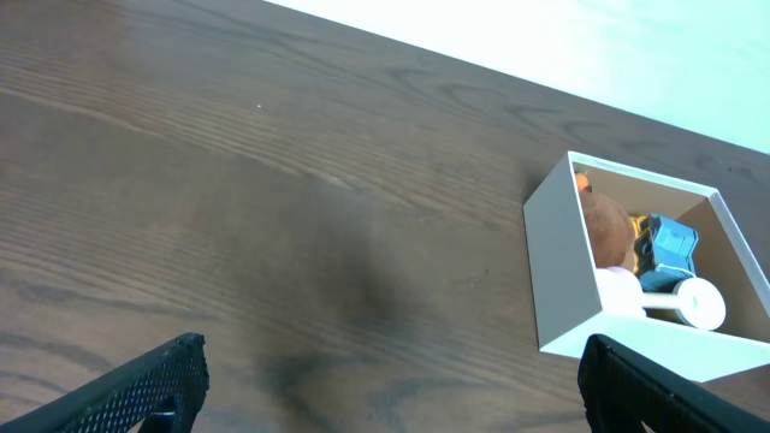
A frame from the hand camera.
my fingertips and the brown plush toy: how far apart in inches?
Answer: 13.9 inches.
